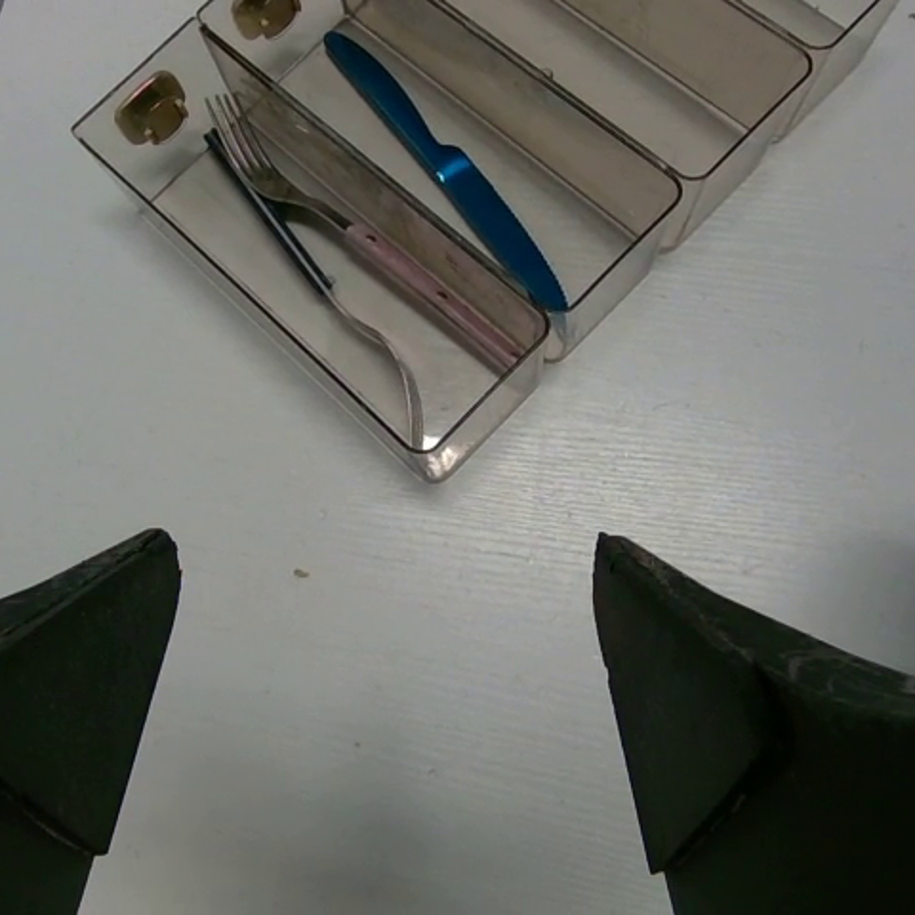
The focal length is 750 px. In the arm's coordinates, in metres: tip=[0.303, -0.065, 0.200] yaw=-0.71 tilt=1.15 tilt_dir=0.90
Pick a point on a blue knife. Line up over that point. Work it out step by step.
Blue knife: at (447, 162)
Spot straight below the gripper: (436, 613)
Offset right in the picture ≈ 0.007 m
Offset up in the picture ≈ 0.224 m
Picture right, in the arm's axes = (cos(yaw), sin(yaw)) = (cos(-0.71), sin(-0.71)) = (0.758, -0.652)
Picture up, in the arm's axes = (-sin(yaw), cos(yaw)) = (0.652, 0.758)
Move = offset right × picture right + offset up × picture up = 0.007 × (0.758, -0.652) + 0.224 × (0.652, 0.758) = (0.151, 0.165) m
New position = tip + move = (0.303, -0.065) + (0.151, 0.165) = (0.454, 0.100) m
Distance to move = √(0.151² + 0.165²) = 0.224 m
Lined up before the move (within 0.02 m)? 0.224 ≥ 0.02, so no
